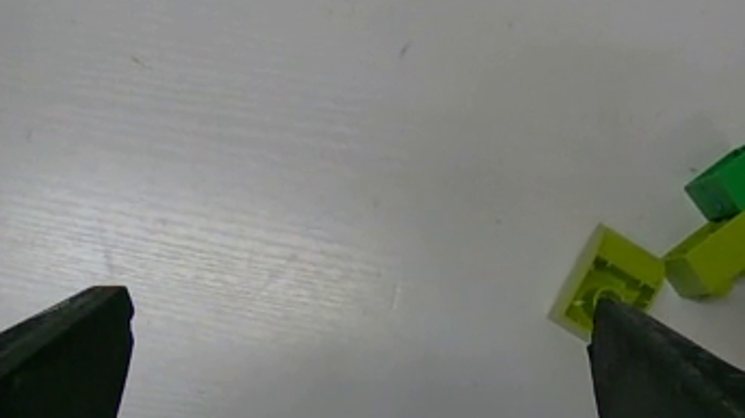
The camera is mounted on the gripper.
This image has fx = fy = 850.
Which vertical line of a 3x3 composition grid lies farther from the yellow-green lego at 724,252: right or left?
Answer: Left
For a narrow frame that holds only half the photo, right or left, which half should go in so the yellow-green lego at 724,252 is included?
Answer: Right
